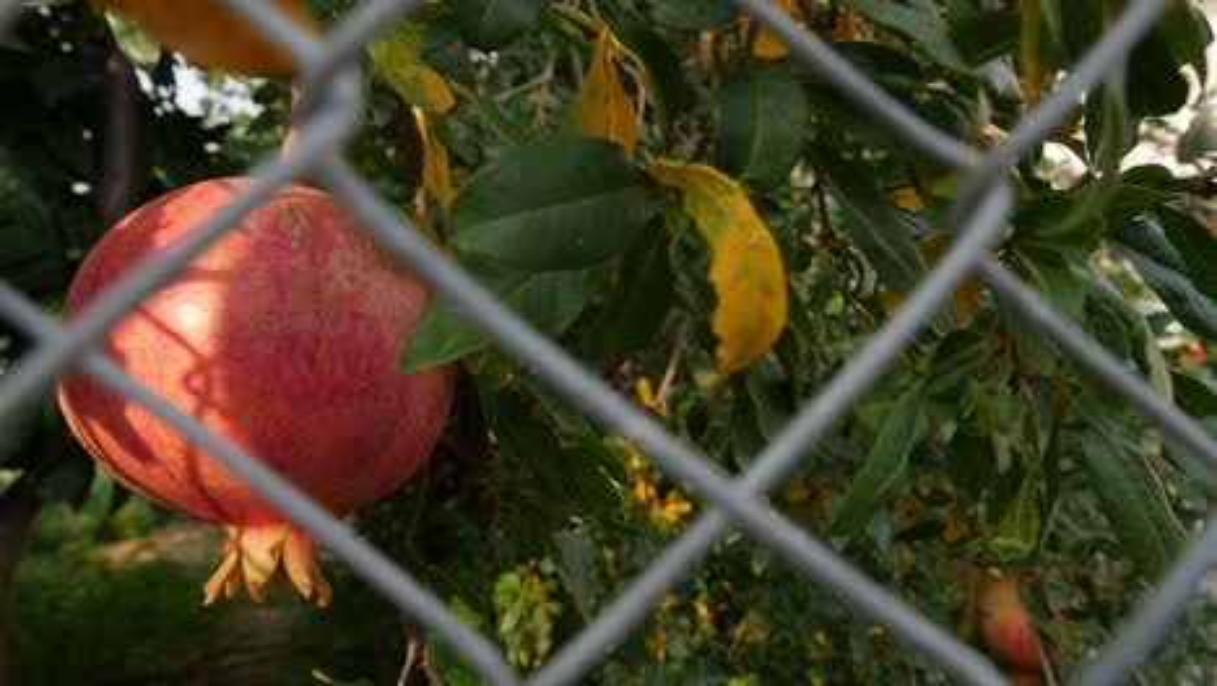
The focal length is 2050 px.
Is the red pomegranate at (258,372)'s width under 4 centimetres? no
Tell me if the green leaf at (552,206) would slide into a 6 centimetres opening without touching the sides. yes
